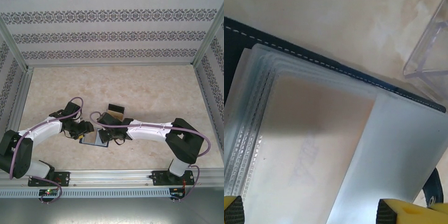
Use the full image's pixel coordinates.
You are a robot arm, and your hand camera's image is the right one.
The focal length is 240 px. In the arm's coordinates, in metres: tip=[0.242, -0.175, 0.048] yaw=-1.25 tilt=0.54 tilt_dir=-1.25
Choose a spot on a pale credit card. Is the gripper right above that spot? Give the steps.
Pale credit card: at (300, 156)
Spot straight below the gripper: (284, 176)
Error right in the image ≈ 0.008 m
Error up in the image ≈ 0.009 m
Image right, in the arm's axes = (cos(yaw), sin(yaw)) = (cos(-1.25), sin(-1.25)) = (0.315, -0.949)
Image up, in the arm's axes = (-sin(yaw), cos(yaw)) = (0.949, 0.315)
Move = error right * image right + error up * image up = 0.008 * (0.315, -0.949) + 0.009 * (0.949, 0.315) = (0.011, -0.005) m
New position = tip + move = (0.242, -0.175) + (0.011, -0.005) = (0.253, -0.180) m
Length of the move = sqrt(0.011^2 + (-0.005)^2) = 0.012 m
Lined up (within 0.02 m)? 0.012 < 0.02, so yes
